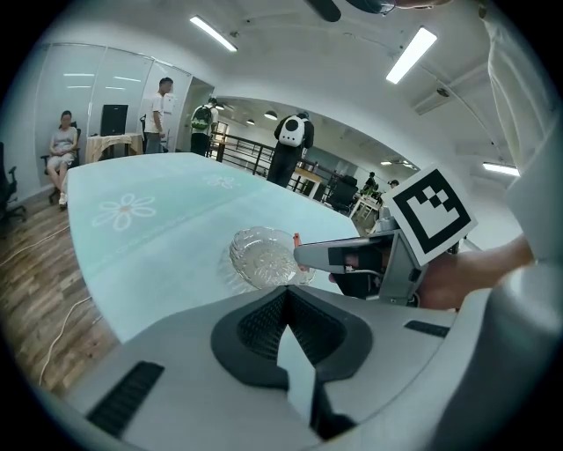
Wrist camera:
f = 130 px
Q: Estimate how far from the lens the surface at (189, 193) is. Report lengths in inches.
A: approx. 13.6 in
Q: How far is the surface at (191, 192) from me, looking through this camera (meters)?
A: approx. 0.352 m
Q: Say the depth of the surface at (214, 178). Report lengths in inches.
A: approx. 20.0 in
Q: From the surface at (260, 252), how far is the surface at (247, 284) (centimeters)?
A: approx. 6.9 cm
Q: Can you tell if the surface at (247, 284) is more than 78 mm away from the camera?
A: yep
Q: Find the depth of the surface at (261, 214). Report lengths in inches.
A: approx. 15.6 in
